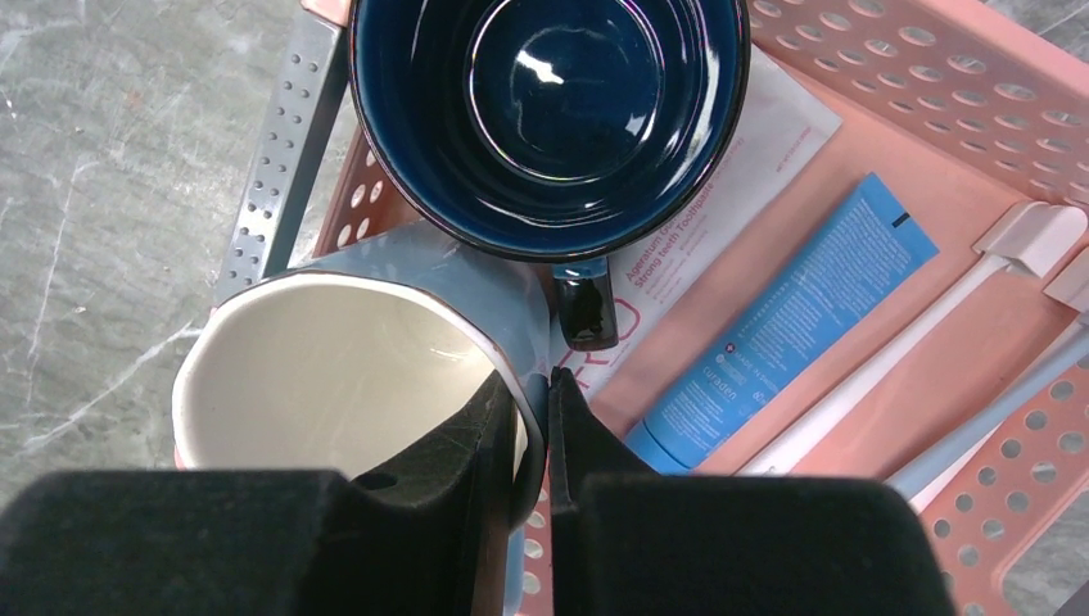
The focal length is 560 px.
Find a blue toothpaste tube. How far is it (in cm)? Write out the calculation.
Position in the image: (871, 247)
Edges: (749, 308), (807, 366)
Apparent size = sqrt((807 - 749)**2 + (366 - 308)**2) = 82 px
Real size ~ 3.2 cm
Distance from the camera = focal length * real size / apparent size = 560 * 3.2 / 82 = 21.9 cm
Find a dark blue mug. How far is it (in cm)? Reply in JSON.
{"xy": [550, 108], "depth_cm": 15.9}
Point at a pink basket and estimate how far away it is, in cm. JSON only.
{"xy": [958, 96], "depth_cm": 15.8}
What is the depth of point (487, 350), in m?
0.114
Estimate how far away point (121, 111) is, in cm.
21.2
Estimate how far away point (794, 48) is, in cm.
18.2
